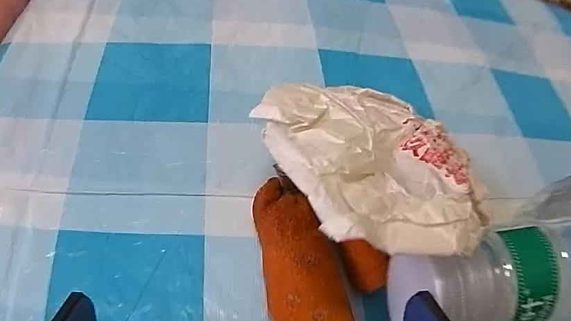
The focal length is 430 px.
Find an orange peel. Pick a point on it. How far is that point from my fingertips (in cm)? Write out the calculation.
Where the fingertips would meet: pixel (246, 294), depth ≈ 13.1 cm
Orange peel: pixel (310, 301), depth ≈ 12.9 cm
Ahead = object depth − fingertip depth = 12.9 − 13.1 = -0.2 cm
Right of the fingertips ≈ 2.0 cm
Down from the fingertips ≈ 0.2 cm
Total distance = √(ahead² + right² + down²) = √((-0.2)² + 2.0² + 0.2²) = 2.0 cm
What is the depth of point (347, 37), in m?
0.228
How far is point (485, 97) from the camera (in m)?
0.213
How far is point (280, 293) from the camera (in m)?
0.134
